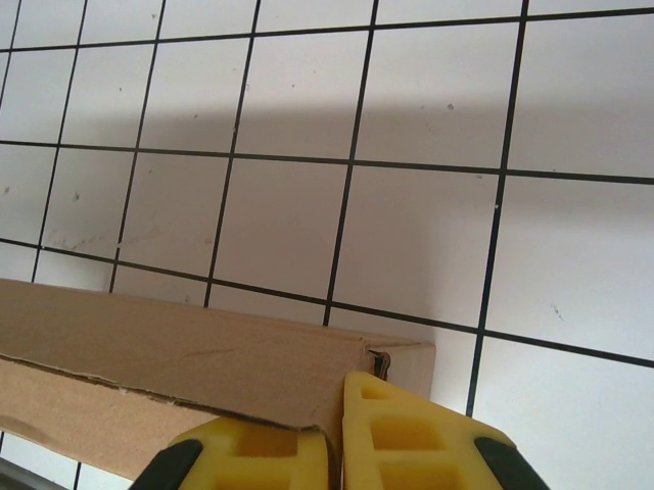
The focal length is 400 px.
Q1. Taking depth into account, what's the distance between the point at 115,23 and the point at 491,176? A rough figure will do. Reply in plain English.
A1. The segment joining the point at 115,23 and the point at 491,176 has a length of 368 mm.

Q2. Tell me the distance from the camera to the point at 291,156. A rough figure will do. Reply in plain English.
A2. From where the picture was taken, the point at 291,156 is about 301 mm away.

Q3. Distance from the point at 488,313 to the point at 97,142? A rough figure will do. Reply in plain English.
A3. A string stretched from the point at 97,142 to the point at 488,313 would measure 363 mm.

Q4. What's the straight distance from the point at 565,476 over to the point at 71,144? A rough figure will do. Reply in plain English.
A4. In the real scene, the point at 565,476 and the point at 71,144 are separated by 469 mm, point to point.

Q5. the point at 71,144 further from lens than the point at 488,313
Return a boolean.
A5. True

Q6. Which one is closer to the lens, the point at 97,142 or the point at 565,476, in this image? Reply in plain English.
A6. Between the point at 97,142 and the point at 565,476, the one more in the foreground is the point at 565,476.

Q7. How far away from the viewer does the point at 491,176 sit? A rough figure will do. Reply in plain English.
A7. Looking through the camera, the point at 491,176 is about 252 mm away.

